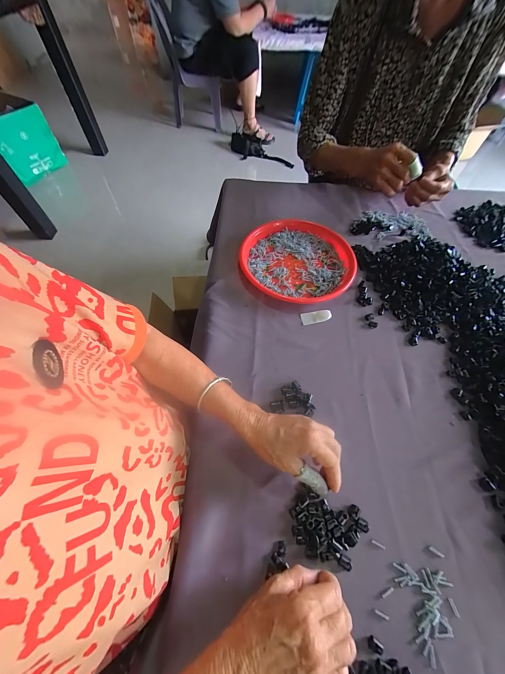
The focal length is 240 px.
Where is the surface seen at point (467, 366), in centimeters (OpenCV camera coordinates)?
(36.5, 5.0, 40.8)

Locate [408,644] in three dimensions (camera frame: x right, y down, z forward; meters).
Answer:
(0.167, 0.329, 0.258)

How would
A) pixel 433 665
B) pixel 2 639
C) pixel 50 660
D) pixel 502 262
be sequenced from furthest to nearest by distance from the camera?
pixel 502 262
pixel 433 665
pixel 50 660
pixel 2 639

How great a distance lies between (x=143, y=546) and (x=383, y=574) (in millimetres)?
277

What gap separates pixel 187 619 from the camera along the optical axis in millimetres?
263

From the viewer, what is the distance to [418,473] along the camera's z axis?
1.105ft

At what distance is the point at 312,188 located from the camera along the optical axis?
0.683 m

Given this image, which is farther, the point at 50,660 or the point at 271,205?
the point at 271,205

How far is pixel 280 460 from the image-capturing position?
0.277 metres

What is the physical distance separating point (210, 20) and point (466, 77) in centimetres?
165.3

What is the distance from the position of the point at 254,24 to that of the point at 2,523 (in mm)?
2226

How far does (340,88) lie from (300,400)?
2.248ft

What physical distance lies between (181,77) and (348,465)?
2.365 metres

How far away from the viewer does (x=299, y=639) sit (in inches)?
8.12

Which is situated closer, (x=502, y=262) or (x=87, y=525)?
(x=87, y=525)

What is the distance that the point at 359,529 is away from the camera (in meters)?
0.302

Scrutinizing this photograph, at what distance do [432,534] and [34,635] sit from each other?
396 mm

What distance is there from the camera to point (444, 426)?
0.368 meters

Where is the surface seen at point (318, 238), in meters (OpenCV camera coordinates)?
(0.152, -0.229, 0.559)

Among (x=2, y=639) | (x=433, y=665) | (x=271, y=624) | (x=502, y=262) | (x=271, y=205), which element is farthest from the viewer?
(x=271, y=205)

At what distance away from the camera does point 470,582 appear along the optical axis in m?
0.281

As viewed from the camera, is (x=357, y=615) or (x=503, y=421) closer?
(x=357, y=615)

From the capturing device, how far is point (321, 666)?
201 millimetres
